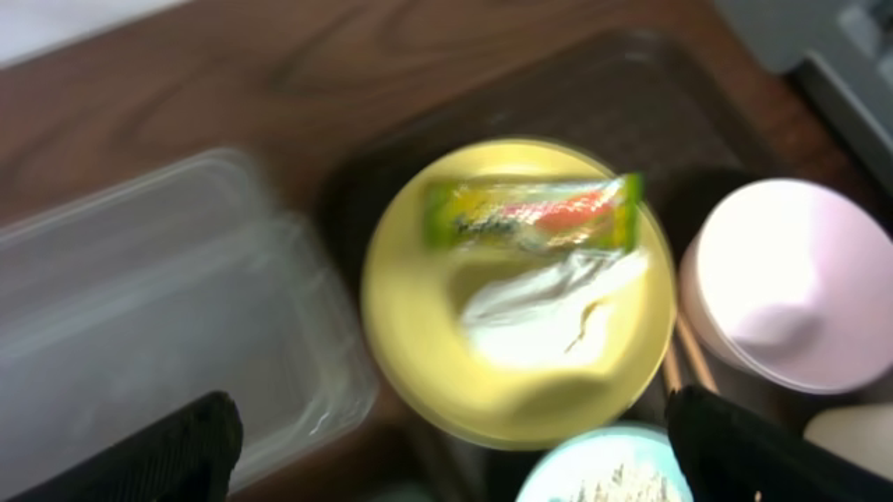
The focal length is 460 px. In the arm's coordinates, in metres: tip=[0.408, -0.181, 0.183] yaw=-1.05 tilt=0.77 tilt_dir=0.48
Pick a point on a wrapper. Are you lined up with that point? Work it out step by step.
Wrapper: at (537, 215)
Spot straight below the gripper: (434, 403)
Error right in the image: about 0.063 m
Error up in the image: about 0.114 m
Image right, in the arm's axes = (cos(yaw), sin(yaw)) = (cos(-1.05), sin(-1.05)) = (0.498, -0.867)
Image up, in the arm's axes = (-sin(yaw), cos(yaw)) = (0.867, 0.498)
Move = error right * image right + error up * image up = 0.063 * (0.498, -0.867) + 0.114 * (0.867, 0.498) = (0.130, 0.002) m
Target = tip + move = (0.408, -0.181) + (0.130, 0.002) = (0.538, -0.179) m
Distance to move = sqrt(0.130^2 + 0.002^2) = 0.130 m
Lined up (within 0.02 m)? 0.130 >= 0.02, so no
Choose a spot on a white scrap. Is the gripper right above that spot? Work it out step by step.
White scrap: at (551, 307)
Spot straight below the gripper: (434, 403)
Error right in the image: about 0.067 m
Error up in the image: about 0.054 m
Image right, in the arm's axes = (cos(yaw), sin(yaw)) = (cos(-1.05), sin(-1.05)) = (0.498, -0.867)
Image up, in the arm's axes = (-sin(yaw), cos(yaw)) = (0.867, 0.498)
Move = error right * image right + error up * image up = 0.067 * (0.498, -0.867) + 0.054 * (0.867, 0.498) = (0.080, -0.031) m
Target = tip + move = (0.408, -0.181) + (0.080, -0.031) = (0.488, -0.212) m
Distance to move = sqrt(0.080^2 + (-0.031)^2) = 0.086 m
Lined up (within 0.02 m)? 0.086 >= 0.02, so no
